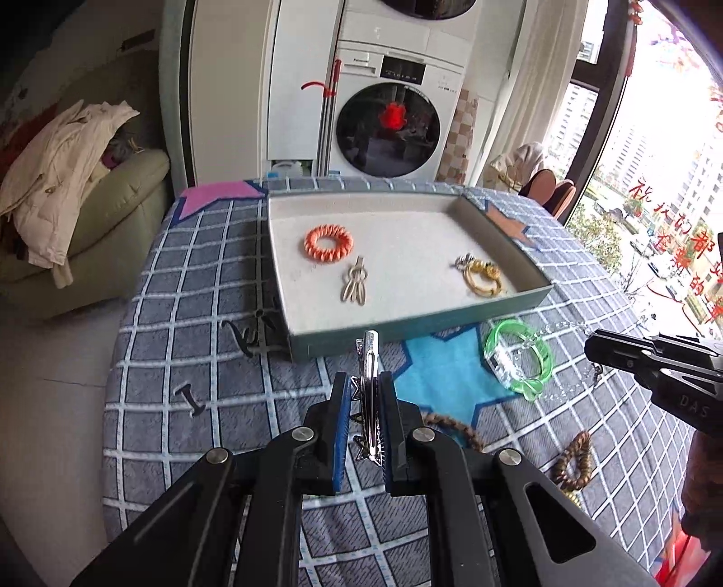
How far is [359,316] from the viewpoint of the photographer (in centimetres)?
24.1

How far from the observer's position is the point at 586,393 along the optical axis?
8.61 inches

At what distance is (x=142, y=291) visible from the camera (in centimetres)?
22.2

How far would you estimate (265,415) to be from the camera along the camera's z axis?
17.4 centimetres

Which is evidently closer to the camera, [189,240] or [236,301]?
[236,301]

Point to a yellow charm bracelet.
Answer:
(481,275)

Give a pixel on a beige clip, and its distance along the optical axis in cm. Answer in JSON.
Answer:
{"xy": [355, 286], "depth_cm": 26.2}

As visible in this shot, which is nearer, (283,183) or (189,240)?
(189,240)

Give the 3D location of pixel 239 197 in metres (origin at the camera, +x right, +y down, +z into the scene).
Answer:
(-0.185, -0.166, 0.362)

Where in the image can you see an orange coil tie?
[328, 242]

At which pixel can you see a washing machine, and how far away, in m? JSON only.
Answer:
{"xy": [388, 131], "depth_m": 1.091}

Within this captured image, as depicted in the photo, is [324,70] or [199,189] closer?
[199,189]

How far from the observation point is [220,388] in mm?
181

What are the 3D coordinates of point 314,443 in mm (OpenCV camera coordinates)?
(-15, 39, 74)

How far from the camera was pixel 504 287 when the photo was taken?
30.5cm

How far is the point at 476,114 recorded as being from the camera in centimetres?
111.9

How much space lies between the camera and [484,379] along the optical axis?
0.219 meters

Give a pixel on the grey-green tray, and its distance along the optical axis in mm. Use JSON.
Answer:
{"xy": [406, 325], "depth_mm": 214}

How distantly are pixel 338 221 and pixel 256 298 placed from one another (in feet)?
0.506

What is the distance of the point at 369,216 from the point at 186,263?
23.7cm

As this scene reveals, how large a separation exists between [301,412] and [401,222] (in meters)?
0.275

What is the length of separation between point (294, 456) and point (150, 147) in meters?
1.228

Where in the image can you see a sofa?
[113, 216]
